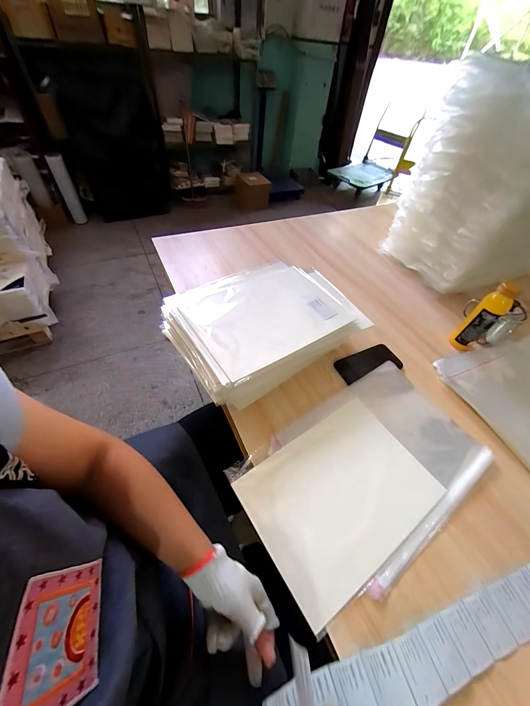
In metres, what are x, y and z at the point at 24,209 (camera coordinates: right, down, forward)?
(-1.367, -0.812, 1.545)

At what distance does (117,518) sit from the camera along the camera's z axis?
327mm

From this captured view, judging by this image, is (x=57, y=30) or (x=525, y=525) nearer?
(x=525, y=525)

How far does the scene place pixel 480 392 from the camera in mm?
585

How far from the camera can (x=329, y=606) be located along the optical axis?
355 mm

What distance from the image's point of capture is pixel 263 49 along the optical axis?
1.137 m

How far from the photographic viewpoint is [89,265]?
1.961 metres

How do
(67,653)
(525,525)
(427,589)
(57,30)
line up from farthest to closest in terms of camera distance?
(57,30)
(525,525)
(427,589)
(67,653)

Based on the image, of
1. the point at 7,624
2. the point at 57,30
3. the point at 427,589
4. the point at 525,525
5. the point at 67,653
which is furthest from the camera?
the point at 57,30

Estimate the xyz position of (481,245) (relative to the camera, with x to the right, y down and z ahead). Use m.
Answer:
(0.567, -0.282, 0.715)

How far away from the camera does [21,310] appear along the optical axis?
50.73 inches

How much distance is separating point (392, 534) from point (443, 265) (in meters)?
0.711

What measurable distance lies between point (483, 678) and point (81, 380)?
62.87 inches

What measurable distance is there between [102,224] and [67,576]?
2.468 meters

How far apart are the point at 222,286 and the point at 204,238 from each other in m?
0.379

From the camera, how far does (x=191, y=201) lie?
7.267 feet

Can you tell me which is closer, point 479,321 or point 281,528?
point 281,528

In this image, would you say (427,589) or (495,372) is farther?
(495,372)

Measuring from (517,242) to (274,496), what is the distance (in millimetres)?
837

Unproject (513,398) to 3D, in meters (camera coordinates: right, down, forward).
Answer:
(0.534, 0.098, 0.585)

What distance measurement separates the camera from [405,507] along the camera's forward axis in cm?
43.3

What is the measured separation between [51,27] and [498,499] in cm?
259.7

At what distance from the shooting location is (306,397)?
1.754ft
